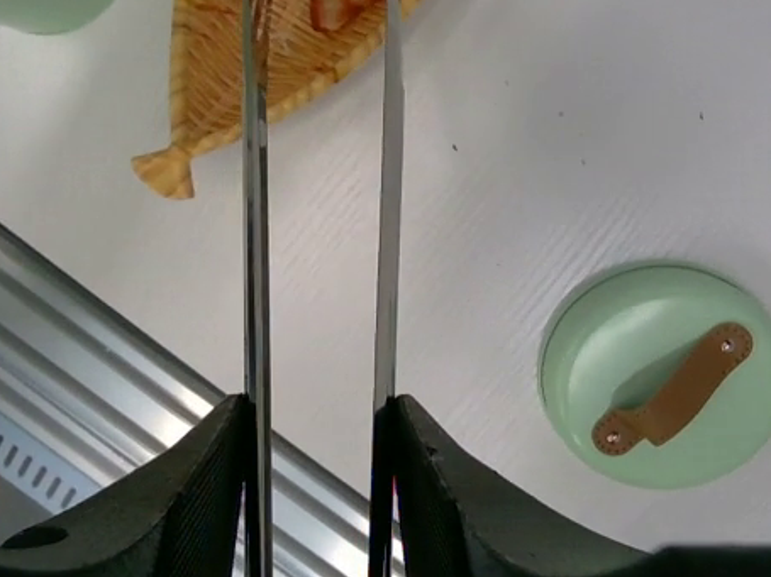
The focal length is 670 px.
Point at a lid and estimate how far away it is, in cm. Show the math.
Position in the image: (663, 361)
Edges: (664, 264), (664, 488)
Apparent size = 488 - 264 = 224 px
Real size ≈ 10.6 cm
Depth = focal length × real size / apparent size = 670 × 10.6 / 224 = 31.7 cm
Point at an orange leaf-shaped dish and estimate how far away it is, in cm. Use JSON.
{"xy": [309, 60], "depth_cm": 29.7}
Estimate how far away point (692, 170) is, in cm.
29.8
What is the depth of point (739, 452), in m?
0.303
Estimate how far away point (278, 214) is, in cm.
34.0
